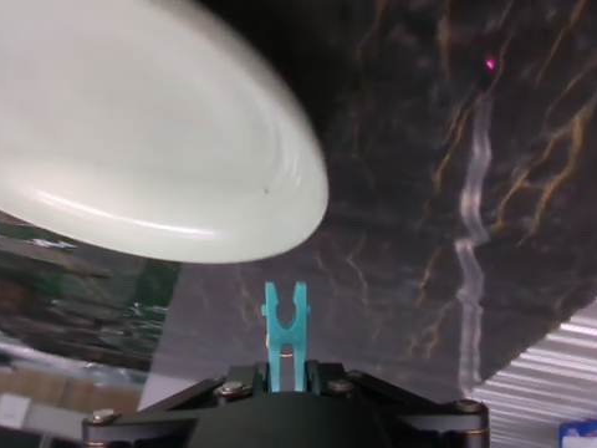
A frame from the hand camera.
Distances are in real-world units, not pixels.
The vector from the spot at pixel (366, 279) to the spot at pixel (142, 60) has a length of 216 millimetres.
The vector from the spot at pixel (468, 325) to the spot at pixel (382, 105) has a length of 251 millimetres.
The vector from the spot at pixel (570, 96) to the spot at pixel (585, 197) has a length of 67 millimetres.
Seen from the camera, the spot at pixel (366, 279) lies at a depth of 373 millimetres.
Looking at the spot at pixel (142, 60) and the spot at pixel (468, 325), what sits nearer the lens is the spot at pixel (142, 60).
